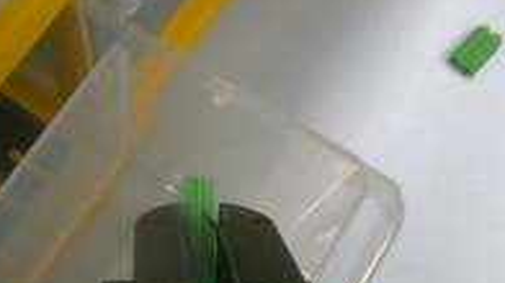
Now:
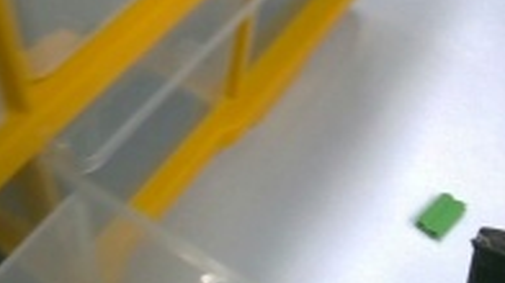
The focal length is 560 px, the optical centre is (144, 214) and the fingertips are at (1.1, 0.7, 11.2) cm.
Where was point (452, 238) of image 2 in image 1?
[482, 76]
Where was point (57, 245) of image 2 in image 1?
[100, 98]
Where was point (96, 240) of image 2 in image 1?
[134, 88]
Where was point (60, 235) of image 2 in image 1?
[103, 88]
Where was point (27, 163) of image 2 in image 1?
[65, 7]
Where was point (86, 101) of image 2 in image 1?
out of view
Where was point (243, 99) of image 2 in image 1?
out of view
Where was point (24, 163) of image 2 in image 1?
[63, 7]
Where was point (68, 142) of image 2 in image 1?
out of view
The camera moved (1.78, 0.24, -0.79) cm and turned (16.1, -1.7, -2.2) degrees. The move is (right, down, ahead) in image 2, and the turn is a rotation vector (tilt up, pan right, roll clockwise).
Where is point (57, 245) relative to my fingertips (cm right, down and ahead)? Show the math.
Match in image 1: (100, 98)
Lens distortion: small
With the camera's turn undone = (100, 98) rotated by (-16.1, 1.7, 2.2) degrees = (119, 256)
Shift in x = 119 − 57 = 62 px
Pixels from centre = 119 − 144 = -25 px
Depth = (focal length × move right − pixels from centre × move ahead) / shift = (560 × 1.78 − (-25) × (-0.79)) / 62 = (996.8 − 19.75) / 62 = 977.05 / 62 = 15.8 cm
Right of the camera = (x − centre x) × depth / focal length = (57 − 144) × 15.8 / 560 = -2.5 cm
Down from the camera = (y − centre y) × depth / focal length = (245 − 214) × 15.8 / 560 = 0.9 cm
Offset = (right, down, depth) − fingertips = (-2.5, 0.9, 15.8) − (1.1, 0.7, 11.2) = (-3.6, 0.2, 4.6) cm
Between the fingers? no
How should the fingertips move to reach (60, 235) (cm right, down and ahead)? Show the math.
Match in image 1: (103, 88)
Lens distortion: small
With the camera's turn undone = (103, 88) rotated by (-16.1, 1.7, 2.2) degrees = (122, 246)
Shift in x = 122 − 60 = 62 px
Pixels from centre = 122 − 144 = -22 px
Depth = (focal length × move right − pixels from centre × move ahead) / shift = (560 × 1.78 − (-22) × (-0.79)) / 62 = (996.8 − 17.38) / 62 = 979.42 / 62 = 15.8 cm
Right of the camera = (x − centre x) × depth / focal length = (60 − 144) × 15.8 / 560 = -2.4 cm
Down from the camera = (y − centre y) × depth / focal length = (235 − 214) × 15.8 / 560 = 0.6 cm
Offset = (right, down, depth) − fingertips = (-2.4, 0.6, 15.8) − (1.1, 0.7, 11.2) = (-3.5, -0.1, 4.6) cm
Between the fingers? no
